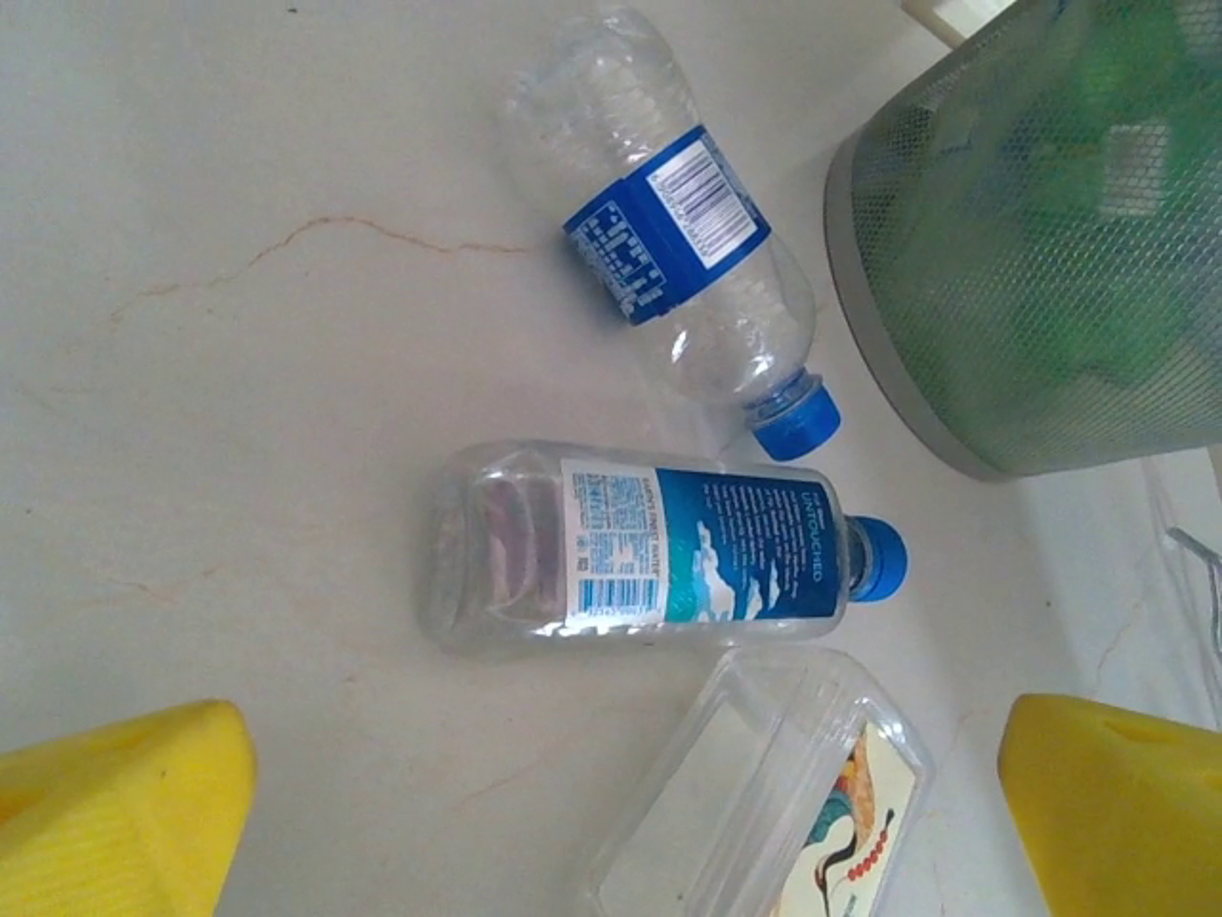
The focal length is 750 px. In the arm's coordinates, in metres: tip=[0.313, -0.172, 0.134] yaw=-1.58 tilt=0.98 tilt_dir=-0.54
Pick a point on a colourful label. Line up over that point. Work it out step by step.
Colourful label: pixel (663, 545)
Going straight down, the gripper lands at: (337, 737)
Error right in the image ~ 0.061 m
Error up in the image ~ 0.046 m
Image right, in the arm's axes = (cos(yaw), sin(yaw)) = (cos(-1.58), sin(-1.58)) = (-0.009, -1.000)
Image up, in the arm's axes = (-sin(yaw), cos(yaw)) = (1.000, -0.009)
Move = error right * image right + error up * image up = 0.061 * (-0.009, -1.000) + 0.046 * (1.000, -0.009) = (0.045, -0.061) m
New position = tip + move = (0.313, -0.172) + (0.045, -0.061) = (0.358, -0.233) m
Distance to move = sqrt(0.045**2 + (-0.061)**2) = 0.076 m
Lined up already (within 0.02 m)? 0.076 >= 0.02, so no
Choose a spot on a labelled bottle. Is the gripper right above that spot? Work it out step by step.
Labelled bottle: pixel (613, 151)
Going straight down, the gripper lands at: (337, 737)
Error right in the image ~ 0.048 m
Error up in the image ~ 0.165 m
Image right, in the arm's axes = (cos(yaw), sin(yaw)) = (cos(-1.58), sin(-1.58)) = (-0.009, -1.000)
Image up, in the arm's axes = (-sin(yaw), cos(yaw)) = (1.000, -0.009)
Move = error right * image right + error up * image up = 0.048 * (-0.009, -1.000) + 0.165 * (1.000, -0.009) = (0.165, -0.049) m
New position = tip + move = (0.313, -0.172) + (0.165, -0.049) = (0.478, -0.221) m
Distance to move = sqrt(0.165**2 + (-0.049)**2) = 0.172 m
Lined up (within 0.02 m)? 0.172 >= 0.02, so no
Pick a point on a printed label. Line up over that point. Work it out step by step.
Printed label: pixel (673, 228)
Going straight down, the gripper lands at: (337, 737)
Error right in the image ~ 0.068 m
Error up in the image ~ 0.144 m
Image right, in the arm's axes = (cos(yaw), sin(yaw)) = (cos(-1.58), sin(-1.58)) = (-0.009, -1.000)
Image up, in the arm's axes = (-sin(yaw), cos(yaw)) = (1.000, -0.009)
Move = error right * image right + error up * image up = 0.068 * (-0.009, -1.000) + 0.144 * (1.000, -0.009) = (0.143, -0.069) m
New position = tip + move = (0.313, -0.172) + (0.143, -0.069) = (0.456, -0.241) m
Distance to move = sqrt(0.143**2 + (-0.069)**2) = 0.159 m
Lined up already (within 0.02 m)? 0.159 >= 0.02, so no
